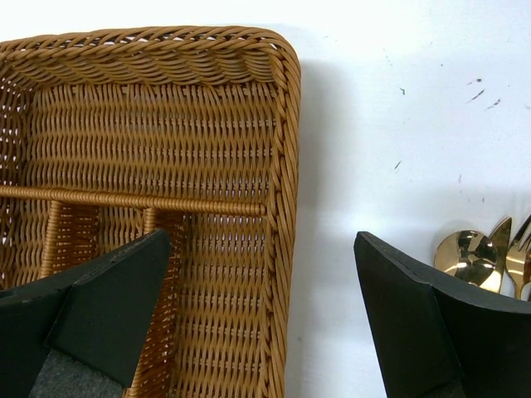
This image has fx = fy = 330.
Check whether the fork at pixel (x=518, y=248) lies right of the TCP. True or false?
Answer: True
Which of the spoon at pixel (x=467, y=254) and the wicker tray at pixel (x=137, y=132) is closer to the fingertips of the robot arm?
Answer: The spoon
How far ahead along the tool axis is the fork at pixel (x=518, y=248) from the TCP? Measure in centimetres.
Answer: 4.1 cm
